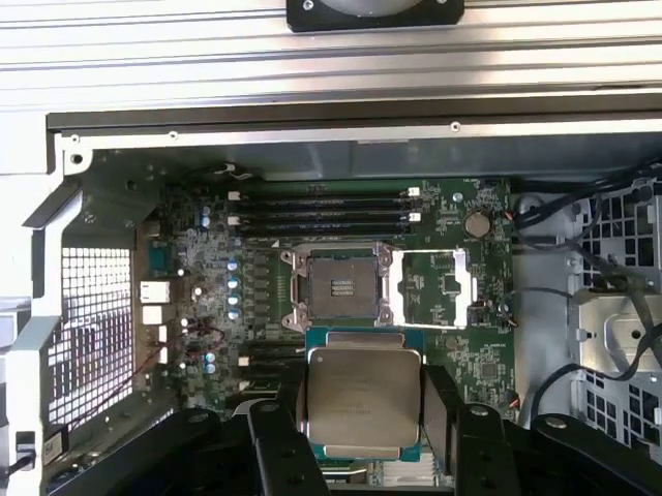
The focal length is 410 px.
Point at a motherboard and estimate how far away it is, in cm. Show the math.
Location: (286, 264)
Edges: (183, 297), (502, 297)
Size in the image = 502 - 183 = 319 px
True size ≈ 27.0 cm
Distance = focal length * true size / size in the image = 410 * 27.0 / 319 = 34.7 cm
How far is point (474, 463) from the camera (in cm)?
8.6
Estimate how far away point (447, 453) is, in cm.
11.2
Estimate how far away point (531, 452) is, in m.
0.108
